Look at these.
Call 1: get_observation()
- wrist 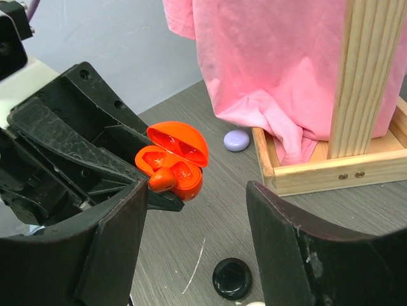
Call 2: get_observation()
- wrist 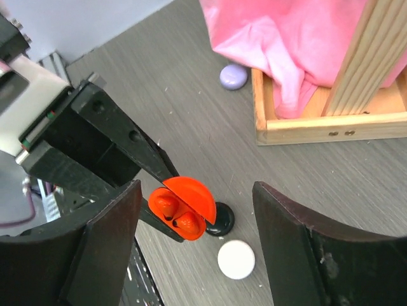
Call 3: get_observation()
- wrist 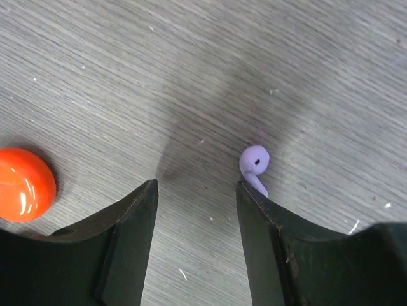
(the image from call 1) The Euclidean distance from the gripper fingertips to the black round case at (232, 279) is 20.0 cm.
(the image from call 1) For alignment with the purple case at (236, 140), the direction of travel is right.
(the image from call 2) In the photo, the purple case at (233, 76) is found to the right of the gripper.
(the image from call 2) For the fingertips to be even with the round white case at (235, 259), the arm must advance 2.5 cm.
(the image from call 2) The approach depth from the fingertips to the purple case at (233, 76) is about 30.3 cm.
